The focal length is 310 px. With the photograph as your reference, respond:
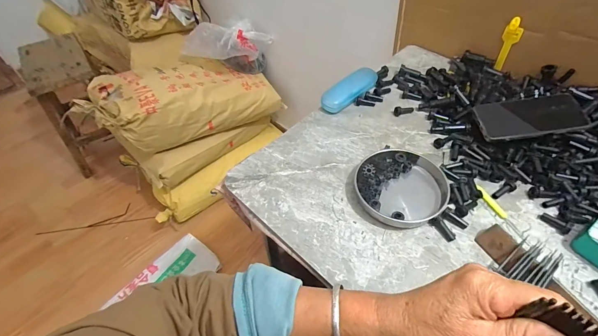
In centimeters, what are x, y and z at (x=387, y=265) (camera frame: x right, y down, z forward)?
(12.2, 13.5, 42.7)

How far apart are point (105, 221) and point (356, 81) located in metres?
1.37

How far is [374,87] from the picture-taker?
0.67 meters

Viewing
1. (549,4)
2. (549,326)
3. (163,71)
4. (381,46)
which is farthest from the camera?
(163,71)

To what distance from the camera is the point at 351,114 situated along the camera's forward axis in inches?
24.75

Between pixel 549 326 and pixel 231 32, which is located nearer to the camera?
pixel 549 326

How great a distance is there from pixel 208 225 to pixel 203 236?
0.175 feet

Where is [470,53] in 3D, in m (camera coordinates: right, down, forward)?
(0.393, -0.261, 0.715)

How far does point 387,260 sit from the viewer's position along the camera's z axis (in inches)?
17.00

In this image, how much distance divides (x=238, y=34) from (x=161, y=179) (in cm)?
60.9

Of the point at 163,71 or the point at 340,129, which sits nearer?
the point at 340,129

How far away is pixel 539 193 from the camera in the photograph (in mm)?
493

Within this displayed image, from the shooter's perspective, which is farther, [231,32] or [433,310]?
[231,32]

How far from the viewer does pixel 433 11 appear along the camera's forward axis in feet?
2.41

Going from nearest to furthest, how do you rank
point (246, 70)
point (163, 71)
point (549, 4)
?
point (549, 4), point (163, 71), point (246, 70)

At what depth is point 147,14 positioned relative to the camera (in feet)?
4.34

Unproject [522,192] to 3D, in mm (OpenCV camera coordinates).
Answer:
(358, 39, 498)

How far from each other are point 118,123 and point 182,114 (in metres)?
0.21

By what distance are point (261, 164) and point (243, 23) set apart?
80.4 centimetres

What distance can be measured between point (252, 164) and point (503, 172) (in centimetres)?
41.9

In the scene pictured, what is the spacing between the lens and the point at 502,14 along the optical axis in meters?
0.64

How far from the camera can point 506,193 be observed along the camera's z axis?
0.49m

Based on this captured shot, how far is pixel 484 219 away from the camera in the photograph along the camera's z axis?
47.1 cm
